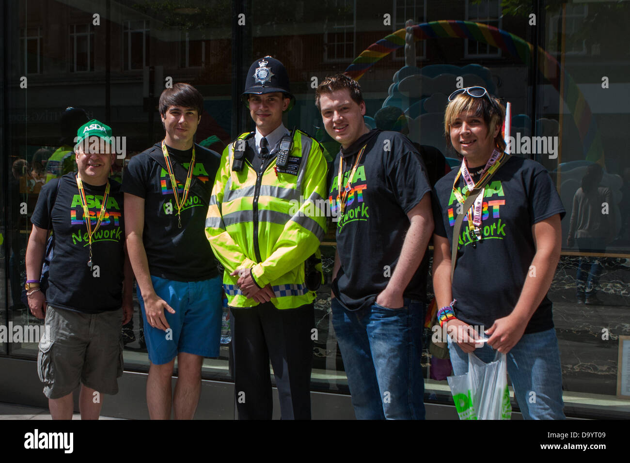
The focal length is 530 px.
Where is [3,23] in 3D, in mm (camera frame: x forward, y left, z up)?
(4941, 2891, 1934)

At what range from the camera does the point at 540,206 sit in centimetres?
240

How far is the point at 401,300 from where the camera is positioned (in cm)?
272

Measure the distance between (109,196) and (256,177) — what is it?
103cm

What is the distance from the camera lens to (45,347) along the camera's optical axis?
3234 mm

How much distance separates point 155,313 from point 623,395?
335cm

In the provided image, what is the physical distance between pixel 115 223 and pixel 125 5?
8.69 ft

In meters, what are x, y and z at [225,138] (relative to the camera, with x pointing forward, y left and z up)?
(4.50, 0.76, 0.79)

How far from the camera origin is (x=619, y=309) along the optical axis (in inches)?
156

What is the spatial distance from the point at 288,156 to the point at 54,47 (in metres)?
3.38

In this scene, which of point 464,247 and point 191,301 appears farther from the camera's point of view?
point 191,301

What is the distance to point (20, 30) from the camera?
5.04m

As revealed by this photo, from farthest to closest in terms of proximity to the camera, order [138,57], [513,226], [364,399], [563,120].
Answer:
[138,57] > [563,120] > [364,399] > [513,226]

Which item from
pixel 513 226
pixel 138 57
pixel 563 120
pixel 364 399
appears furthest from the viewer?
pixel 138 57

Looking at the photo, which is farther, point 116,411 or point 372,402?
point 116,411

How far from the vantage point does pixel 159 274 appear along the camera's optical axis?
324cm

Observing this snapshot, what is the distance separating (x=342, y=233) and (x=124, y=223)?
1.38m

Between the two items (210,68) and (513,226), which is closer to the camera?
(513,226)

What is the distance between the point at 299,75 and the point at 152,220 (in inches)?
79.7

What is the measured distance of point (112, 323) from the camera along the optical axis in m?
3.35

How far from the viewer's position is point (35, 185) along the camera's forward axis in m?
5.09

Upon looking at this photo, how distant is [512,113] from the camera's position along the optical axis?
13.1ft
